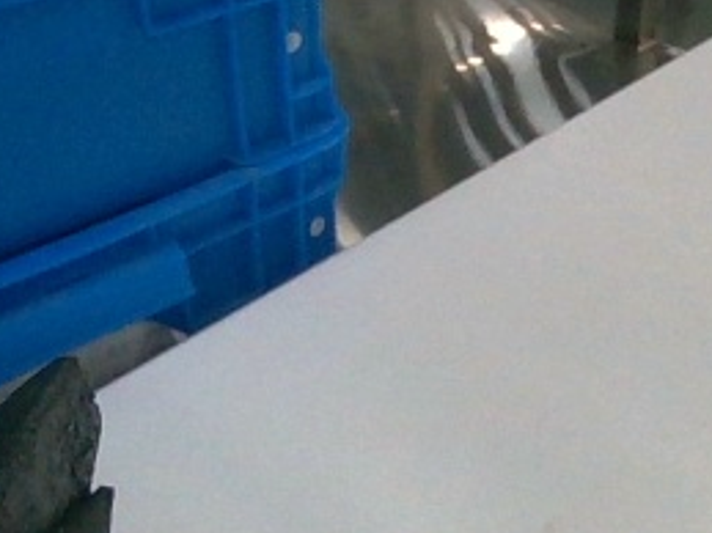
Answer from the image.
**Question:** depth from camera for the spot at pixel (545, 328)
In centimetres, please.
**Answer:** 49.3 cm.

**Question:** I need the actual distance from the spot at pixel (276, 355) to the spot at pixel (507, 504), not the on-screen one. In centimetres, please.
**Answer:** 12.8 cm.

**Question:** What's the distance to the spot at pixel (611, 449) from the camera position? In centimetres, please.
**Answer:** 43.1 cm.

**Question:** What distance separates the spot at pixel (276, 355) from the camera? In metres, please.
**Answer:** 0.490 m.

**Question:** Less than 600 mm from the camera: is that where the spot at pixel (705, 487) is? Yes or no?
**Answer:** Yes.

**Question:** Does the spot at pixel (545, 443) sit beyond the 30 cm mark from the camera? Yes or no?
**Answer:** Yes.

